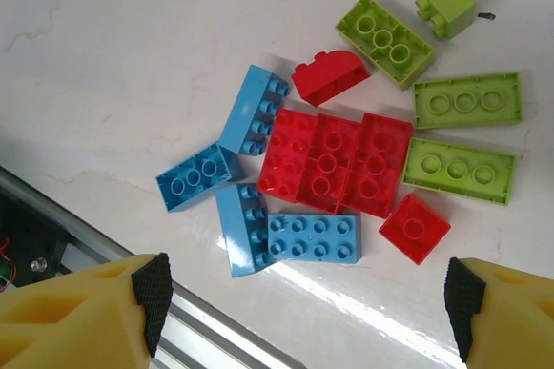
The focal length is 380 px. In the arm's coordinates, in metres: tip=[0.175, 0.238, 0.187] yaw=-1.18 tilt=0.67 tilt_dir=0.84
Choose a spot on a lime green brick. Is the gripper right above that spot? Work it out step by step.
Lime green brick: at (445, 4)
Going straight down, the gripper lands at: (385, 223)
Gap right in the picture ≈ 0.040 m
Gap up in the picture ≈ 0.135 m
Picture right, in the arm's axes = (cos(yaw), sin(yaw)) = (cos(-1.18), sin(-1.18)) = (0.381, -0.925)
Picture up, in the arm's axes = (-sin(yaw), cos(yaw)) = (0.925, 0.381)
Move = gap right × picture right + gap up × picture up = 0.040 × (0.381, -0.925) + 0.135 × (0.925, 0.381) = (0.140, 0.014) m
Target = tip + move = (0.175, 0.238) + (0.140, 0.014) = (0.315, 0.252) m
Distance to move = √(0.140² + 0.014²) = 0.141 m
Lined up (within 0.02 m)? 0.141 ≥ 0.02, so no
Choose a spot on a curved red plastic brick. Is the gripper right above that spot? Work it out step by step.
Curved red plastic brick: at (414, 228)
Going straight down, the gripper lands at: (385, 223)
Gap right in the picture ≈ 0.017 m
Gap up in the picture ≈ -0.003 m
Picture right, in the arm's axes = (cos(yaw), sin(yaw)) = (cos(-1.18), sin(-1.18)) = (0.381, -0.925)
Picture up, in the arm's axes = (-sin(yaw), cos(yaw)) = (0.925, 0.381)
Move = gap right × picture right + gap up × picture up = 0.017 × (0.381, -0.925) + (-0.003) × (0.925, 0.381) = (0.004, -0.017) m
Target = tip + move = (0.175, 0.238) + (0.004, -0.017) = (0.179, 0.221) m
Distance to move = √(0.004² + (-0.017)²) = 0.017 m
Lined up (within 0.02 m)? 0.017 < 0.02, so yes
